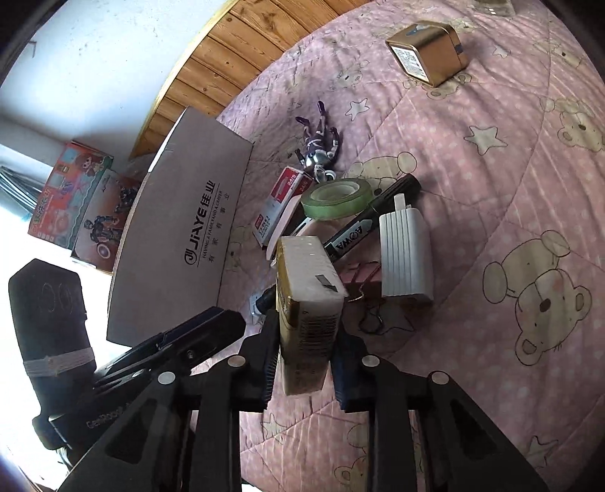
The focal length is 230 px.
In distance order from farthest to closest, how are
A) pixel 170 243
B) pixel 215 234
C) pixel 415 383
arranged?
pixel 215 234 > pixel 170 243 > pixel 415 383

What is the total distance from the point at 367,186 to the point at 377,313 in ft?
0.263

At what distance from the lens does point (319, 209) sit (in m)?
0.142

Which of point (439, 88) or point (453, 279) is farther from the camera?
point (439, 88)

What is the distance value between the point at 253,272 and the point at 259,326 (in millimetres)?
54

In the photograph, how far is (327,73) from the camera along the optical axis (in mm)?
252

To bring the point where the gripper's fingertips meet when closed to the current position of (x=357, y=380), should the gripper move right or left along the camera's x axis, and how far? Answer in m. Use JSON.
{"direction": "right", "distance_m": 0.018}

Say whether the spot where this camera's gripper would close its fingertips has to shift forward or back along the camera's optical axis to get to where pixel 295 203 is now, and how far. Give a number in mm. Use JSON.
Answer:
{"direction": "forward", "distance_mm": 38}

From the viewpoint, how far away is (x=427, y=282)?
0.310ft

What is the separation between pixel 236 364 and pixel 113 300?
0.564 feet

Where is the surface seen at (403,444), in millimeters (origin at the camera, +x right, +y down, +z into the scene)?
(26, 49, 41)

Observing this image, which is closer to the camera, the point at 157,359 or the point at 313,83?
the point at 157,359

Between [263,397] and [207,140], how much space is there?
0.297 meters

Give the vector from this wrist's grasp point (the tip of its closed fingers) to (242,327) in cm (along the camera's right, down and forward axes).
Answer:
(-3.6, 0.6, 0.1)

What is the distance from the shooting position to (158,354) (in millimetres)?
91

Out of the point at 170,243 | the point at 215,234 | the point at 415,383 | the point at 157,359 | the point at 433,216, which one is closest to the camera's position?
the point at 415,383

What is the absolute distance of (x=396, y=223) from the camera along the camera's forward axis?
0.343 ft

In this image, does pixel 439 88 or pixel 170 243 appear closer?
pixel 439 88

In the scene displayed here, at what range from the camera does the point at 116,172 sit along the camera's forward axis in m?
0.742

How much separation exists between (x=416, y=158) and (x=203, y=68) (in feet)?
2.206

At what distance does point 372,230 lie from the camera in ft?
0.441

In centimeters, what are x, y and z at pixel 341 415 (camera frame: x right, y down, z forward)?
(2.4, 9.6, 11.6)

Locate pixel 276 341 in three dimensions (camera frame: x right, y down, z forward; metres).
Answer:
(-0.011, 0.037, 0.097)

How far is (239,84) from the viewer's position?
528 millimetres

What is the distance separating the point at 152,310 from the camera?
0.189 meters

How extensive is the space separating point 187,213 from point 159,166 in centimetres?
6.5

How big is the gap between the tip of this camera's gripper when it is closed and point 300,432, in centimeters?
8.7
